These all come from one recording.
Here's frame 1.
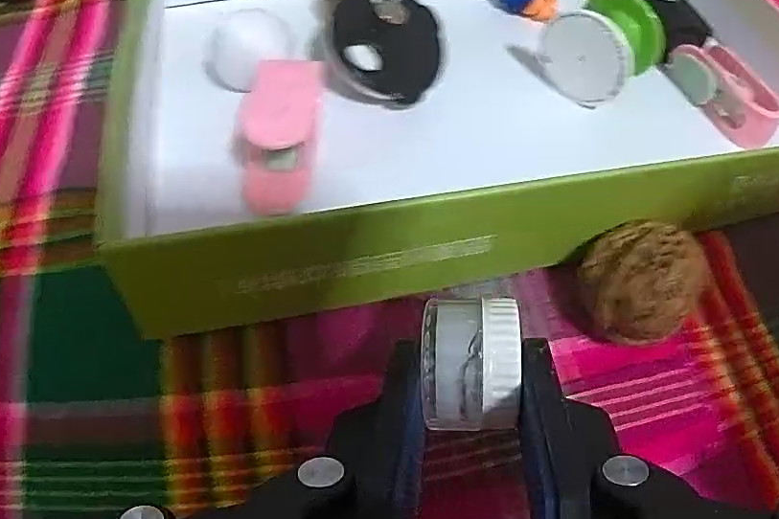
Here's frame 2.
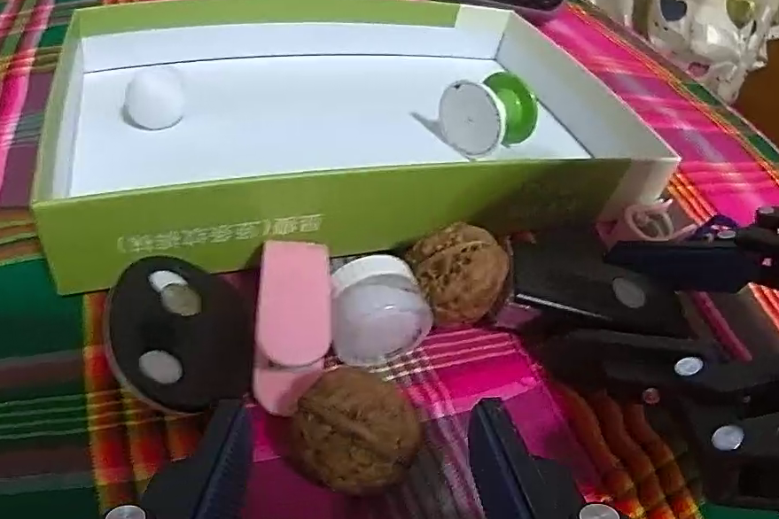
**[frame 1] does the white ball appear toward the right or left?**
Left

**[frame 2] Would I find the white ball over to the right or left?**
Left

